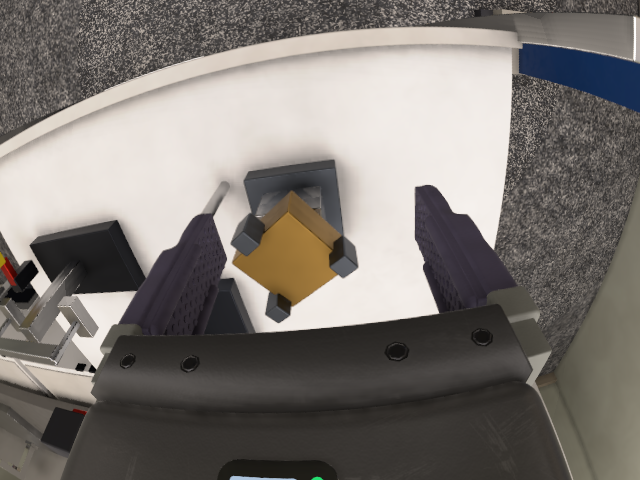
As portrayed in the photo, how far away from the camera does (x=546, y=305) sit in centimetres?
175.7

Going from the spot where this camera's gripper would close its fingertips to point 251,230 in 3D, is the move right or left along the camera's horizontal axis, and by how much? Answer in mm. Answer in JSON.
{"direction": "left", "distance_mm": 57}

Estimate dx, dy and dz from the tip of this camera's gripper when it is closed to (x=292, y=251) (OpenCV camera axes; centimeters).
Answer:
(-2.3, 1.8, 15.1)

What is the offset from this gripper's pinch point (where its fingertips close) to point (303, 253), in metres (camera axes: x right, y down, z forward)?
(-0.013, 0.020, 0.153)

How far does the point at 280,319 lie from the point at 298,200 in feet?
0.402

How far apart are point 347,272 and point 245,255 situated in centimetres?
9.3

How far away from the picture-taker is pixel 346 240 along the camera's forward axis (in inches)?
12.12

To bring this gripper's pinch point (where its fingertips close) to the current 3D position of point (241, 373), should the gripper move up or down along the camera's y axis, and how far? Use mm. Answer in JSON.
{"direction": "down", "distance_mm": 34}

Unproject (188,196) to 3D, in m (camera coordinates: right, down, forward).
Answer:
(-0.178, -0.059, 0.415)

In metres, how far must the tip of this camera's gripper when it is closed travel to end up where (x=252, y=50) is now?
0.245

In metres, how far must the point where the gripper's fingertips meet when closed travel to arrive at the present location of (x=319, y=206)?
0.180

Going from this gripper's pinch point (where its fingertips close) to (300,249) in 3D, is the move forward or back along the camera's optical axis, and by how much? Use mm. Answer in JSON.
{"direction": "forward", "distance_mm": 150}

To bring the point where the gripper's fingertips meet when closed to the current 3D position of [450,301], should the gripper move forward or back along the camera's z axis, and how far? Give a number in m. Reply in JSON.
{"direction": "back", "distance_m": 0.048}

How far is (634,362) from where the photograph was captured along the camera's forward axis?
127.5 cm

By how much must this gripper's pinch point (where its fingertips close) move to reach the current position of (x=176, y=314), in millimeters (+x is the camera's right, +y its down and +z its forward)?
(-48, 33, -49)

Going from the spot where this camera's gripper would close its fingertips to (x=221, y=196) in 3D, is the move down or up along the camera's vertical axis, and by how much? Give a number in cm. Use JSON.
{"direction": "up", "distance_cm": 4.4}

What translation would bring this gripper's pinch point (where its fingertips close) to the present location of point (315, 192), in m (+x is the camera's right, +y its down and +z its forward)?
(-0.002, -0.046, 0.207)

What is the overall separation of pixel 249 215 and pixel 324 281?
0.099m

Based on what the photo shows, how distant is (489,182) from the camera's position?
401mm

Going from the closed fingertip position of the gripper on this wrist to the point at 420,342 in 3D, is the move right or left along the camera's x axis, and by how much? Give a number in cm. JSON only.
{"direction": "right", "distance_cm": 2.2}
